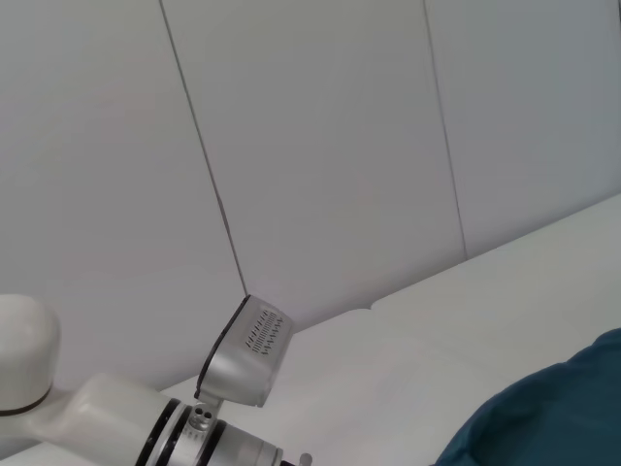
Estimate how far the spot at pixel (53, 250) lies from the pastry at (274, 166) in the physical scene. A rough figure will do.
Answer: The camera can't see the pastry from here.
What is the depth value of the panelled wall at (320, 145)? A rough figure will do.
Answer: In camera coordinates, the panelled wall at (320, 145) has a depth of 86 cm.
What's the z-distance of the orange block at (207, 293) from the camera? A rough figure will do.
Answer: I can't find the orange block in this picture.
